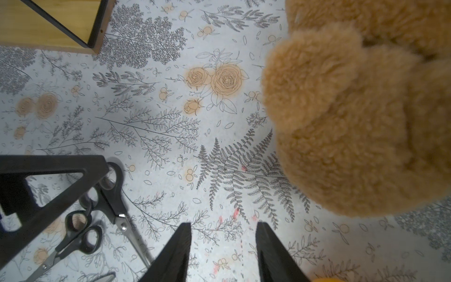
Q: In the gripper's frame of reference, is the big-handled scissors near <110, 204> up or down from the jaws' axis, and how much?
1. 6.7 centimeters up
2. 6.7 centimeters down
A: 2
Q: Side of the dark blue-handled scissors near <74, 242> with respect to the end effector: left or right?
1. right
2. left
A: 2
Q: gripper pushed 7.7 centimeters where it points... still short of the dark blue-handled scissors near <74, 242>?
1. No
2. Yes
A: 1
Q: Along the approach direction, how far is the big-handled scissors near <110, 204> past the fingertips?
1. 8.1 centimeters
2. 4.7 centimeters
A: 1
